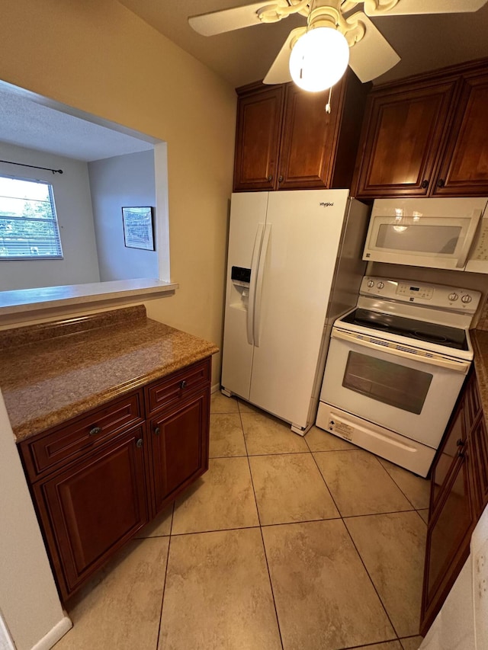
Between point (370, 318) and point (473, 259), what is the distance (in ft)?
2.42

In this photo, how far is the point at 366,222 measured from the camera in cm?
198

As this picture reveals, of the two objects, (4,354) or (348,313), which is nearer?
(4,354)

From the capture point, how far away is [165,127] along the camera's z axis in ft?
5.17

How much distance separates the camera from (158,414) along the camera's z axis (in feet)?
3.89

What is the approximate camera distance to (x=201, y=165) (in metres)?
1.84

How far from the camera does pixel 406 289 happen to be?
2.04 meters

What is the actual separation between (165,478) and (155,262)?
9.89ft

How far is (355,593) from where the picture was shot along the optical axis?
3.97 feet

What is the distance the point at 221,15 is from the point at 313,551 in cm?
228

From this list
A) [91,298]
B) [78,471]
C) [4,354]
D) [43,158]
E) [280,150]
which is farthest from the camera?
[43,158]

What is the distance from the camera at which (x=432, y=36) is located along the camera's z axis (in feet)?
4.31

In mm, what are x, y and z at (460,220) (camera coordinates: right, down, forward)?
(1273, -613, 1575)

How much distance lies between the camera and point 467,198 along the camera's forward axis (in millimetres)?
1544

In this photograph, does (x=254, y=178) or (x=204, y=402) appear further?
(x=254, y=178)

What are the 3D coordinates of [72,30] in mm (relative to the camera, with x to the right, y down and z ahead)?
(-731, -1251, 1141)

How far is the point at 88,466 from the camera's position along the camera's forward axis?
97cm

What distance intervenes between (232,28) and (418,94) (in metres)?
1.26

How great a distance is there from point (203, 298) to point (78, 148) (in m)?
2.91

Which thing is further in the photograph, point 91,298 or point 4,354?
point 91,298

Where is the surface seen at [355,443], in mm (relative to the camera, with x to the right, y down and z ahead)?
(843, 898, 2025)

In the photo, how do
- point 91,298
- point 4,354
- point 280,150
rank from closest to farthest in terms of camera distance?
point 4,354 < point 91,298 < point 280,150

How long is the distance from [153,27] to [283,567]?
2782 mm
